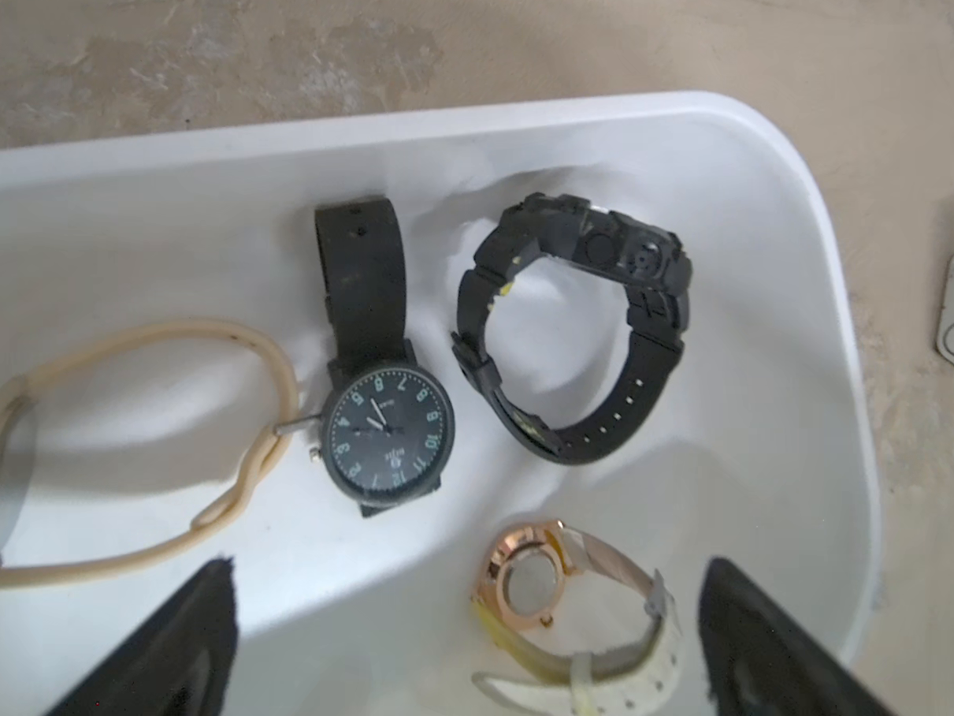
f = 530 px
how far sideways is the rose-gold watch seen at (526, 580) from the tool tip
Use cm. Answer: Centering the tool tip on the rose-gold watch seen at (526, 580) calls for a sideways translation of 1.9 centimeters to the right.
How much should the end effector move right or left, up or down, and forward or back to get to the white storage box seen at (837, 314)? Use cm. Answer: Seen from the gripper's frame, the fingertips reach the white storage box seen at (837, 314) by moving 11.1 centimeters to the right, 0.7 centimeters up and 7.6 centimeters forward.
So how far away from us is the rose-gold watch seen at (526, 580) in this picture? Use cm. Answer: From the viewpoint of this photo, the rose-gold watch seen at (526, 580) is 17.9 centimeters away.
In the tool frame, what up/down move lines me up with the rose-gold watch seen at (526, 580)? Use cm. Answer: For the arm to point straight at the rose-gold watch seen at (526, 580), its up/down shift in the end effector's frame is 7.7 centimeters down.
